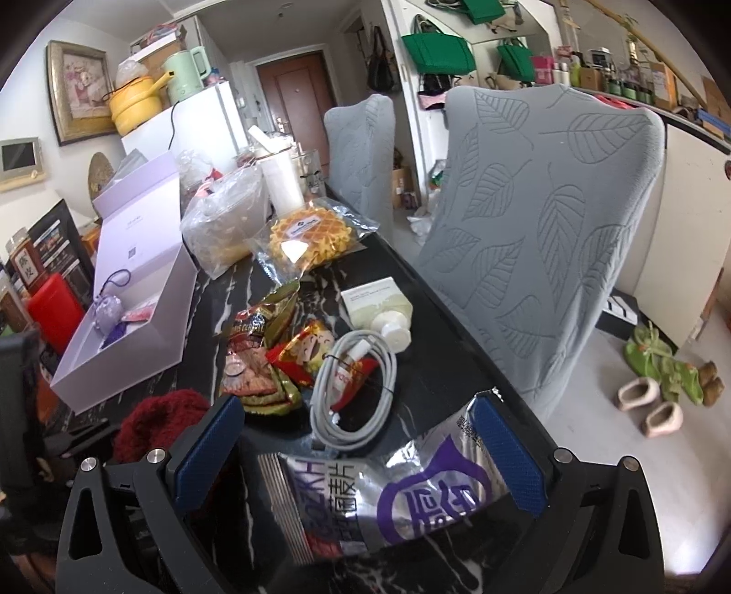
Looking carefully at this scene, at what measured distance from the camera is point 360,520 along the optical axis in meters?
0.095

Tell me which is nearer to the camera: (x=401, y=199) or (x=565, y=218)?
(x=565, y=218)

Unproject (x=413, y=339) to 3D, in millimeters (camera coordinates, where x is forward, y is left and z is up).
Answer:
(217, -42, -21)

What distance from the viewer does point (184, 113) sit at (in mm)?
726

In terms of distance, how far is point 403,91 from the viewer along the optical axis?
1432 mm

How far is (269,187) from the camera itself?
36.8cm

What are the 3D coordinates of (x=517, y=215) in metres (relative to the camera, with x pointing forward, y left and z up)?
(0.367, -0.243, 0.148)

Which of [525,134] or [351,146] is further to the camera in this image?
[351,146]

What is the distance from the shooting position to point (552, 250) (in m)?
0.313

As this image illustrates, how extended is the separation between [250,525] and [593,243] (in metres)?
0.431

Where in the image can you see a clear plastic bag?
(224, 233)

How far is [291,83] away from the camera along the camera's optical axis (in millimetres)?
2767

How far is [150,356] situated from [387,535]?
27.5 cm

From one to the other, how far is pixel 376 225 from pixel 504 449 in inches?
10.35

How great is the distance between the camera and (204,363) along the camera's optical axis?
0.244 meters

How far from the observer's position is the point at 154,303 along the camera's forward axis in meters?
0.356

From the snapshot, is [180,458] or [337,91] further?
[337,91]

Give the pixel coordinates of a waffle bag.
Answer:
(306, 238)

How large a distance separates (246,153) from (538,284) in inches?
34.39

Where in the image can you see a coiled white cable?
[352, 389]
